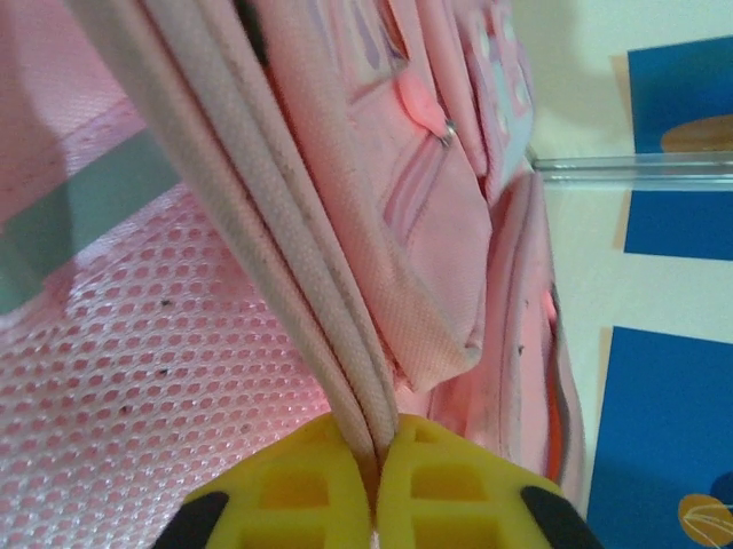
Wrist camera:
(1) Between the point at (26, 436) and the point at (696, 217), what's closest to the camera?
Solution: the point at (26, 436)
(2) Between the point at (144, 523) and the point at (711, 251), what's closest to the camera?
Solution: the point at (144, 523)
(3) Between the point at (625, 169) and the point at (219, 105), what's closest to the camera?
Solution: the point at (219, 105)
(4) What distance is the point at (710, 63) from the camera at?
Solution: about 43.4 cm
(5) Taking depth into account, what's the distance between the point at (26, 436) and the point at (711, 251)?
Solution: about 75.4 cm
